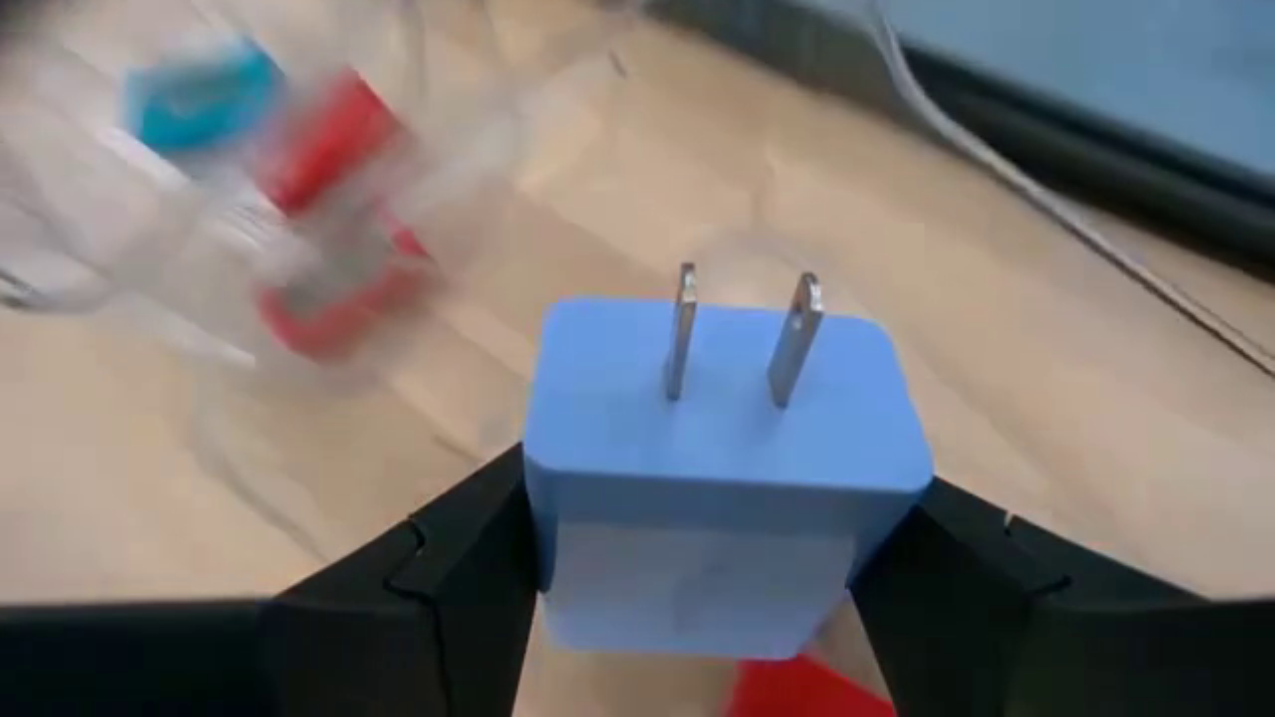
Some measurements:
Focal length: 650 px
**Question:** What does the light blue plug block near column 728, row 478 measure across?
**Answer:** 4.8 cm

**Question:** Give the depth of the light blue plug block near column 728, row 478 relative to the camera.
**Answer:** 7.6 cm

